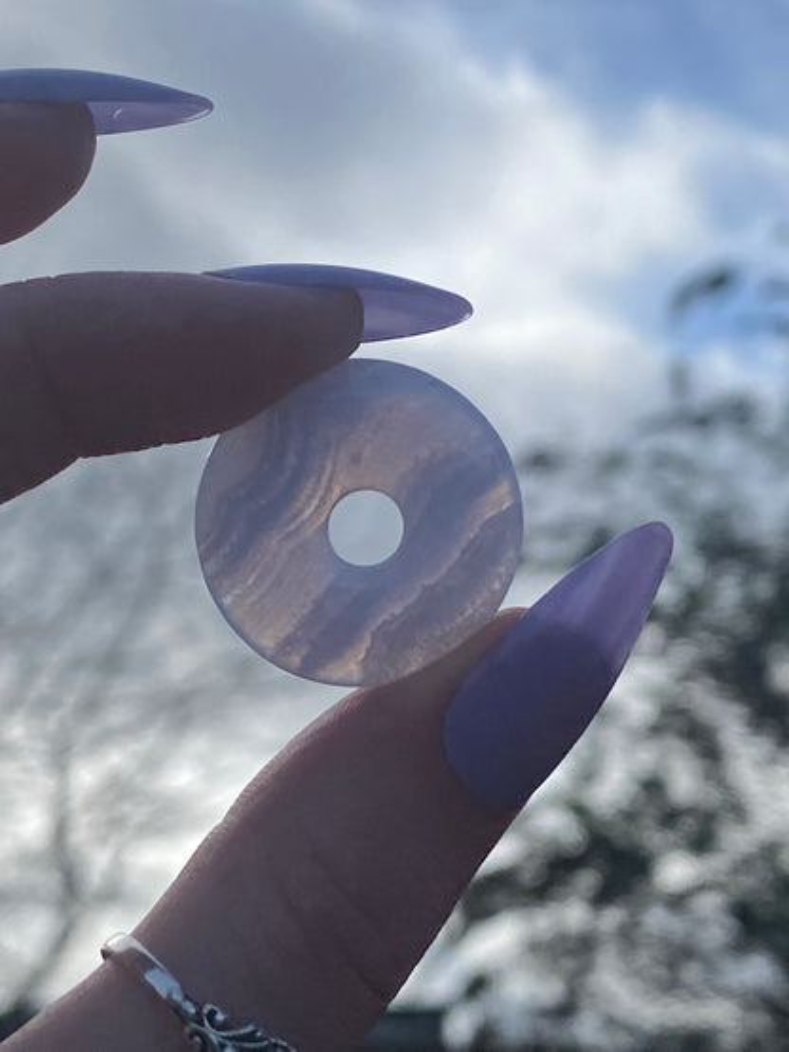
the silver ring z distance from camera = 173 mm
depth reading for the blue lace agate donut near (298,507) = 176 mm
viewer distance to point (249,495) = 176 mm
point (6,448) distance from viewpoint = 173 mm
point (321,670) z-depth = 177 mm
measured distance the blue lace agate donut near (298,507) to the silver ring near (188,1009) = 46 mm
